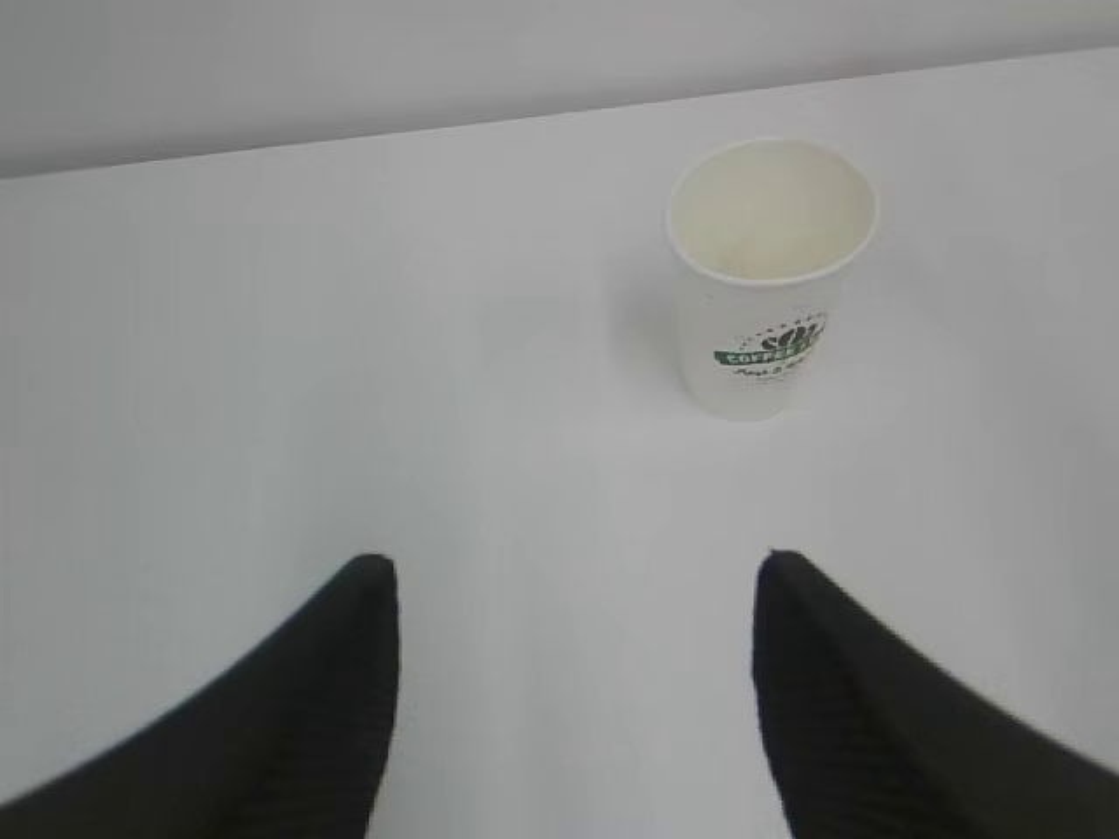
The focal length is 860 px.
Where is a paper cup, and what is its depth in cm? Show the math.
Position in the image: (771, 217)
Edges: (687, 384), (808, 143)
Span in the image = sqrt((808 - 687)**2 + (384 - 143)**2) = 270 px
Physical span ~ 12.3 cm
Depth = focal length * physical span / span in the image = 860 * 12.3 / 270 = 39.2 cm
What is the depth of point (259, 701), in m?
0.080
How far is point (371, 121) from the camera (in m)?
0.596
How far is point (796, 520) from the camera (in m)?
0.394
